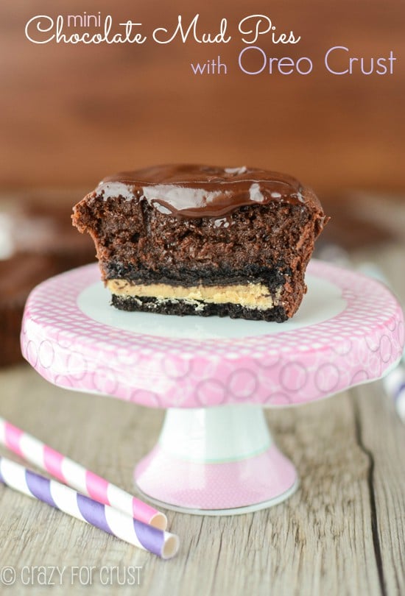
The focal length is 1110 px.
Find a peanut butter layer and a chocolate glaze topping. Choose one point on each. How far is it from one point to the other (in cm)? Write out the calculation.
Peanut butter layer: at (201, 293), depth ~ 28.6 cm
Chocolate glaze topping: at (203, 189), depth ~ 27.3 cm
Difference across the image ~ 2.5 cm
Depth difference = 28.6 - 27.3 = 1.3 cm
Straight-line distance = sqrt(difference across the image**2 + depth difference**2) = sqrt(2.5**2 + 1.3**2) = 2.8 cm
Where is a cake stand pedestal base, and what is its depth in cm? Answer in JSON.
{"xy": [216, 463], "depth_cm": 29.3}
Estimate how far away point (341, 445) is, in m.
0.326
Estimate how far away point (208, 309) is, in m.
0.286
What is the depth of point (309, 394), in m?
0.254
